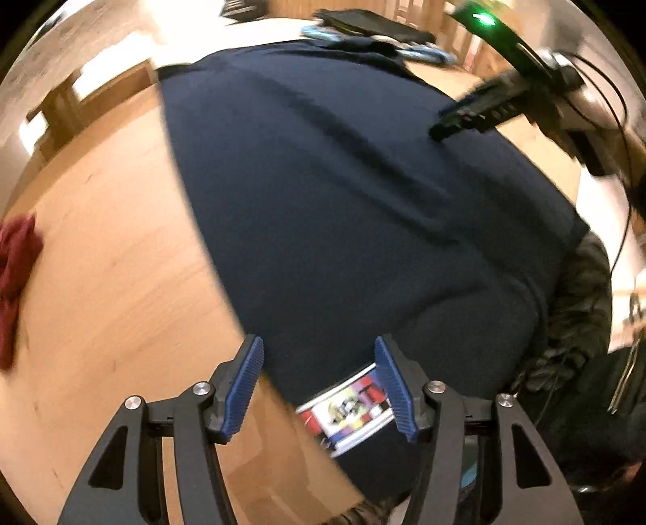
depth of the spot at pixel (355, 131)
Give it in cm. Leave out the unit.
22.6
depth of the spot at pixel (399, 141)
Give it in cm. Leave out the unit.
22.4
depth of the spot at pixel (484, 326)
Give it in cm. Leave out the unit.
14.1
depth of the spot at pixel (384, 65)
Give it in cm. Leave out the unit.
32.6
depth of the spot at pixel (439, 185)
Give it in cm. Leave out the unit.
19.9
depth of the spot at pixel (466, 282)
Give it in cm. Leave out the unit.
15.5
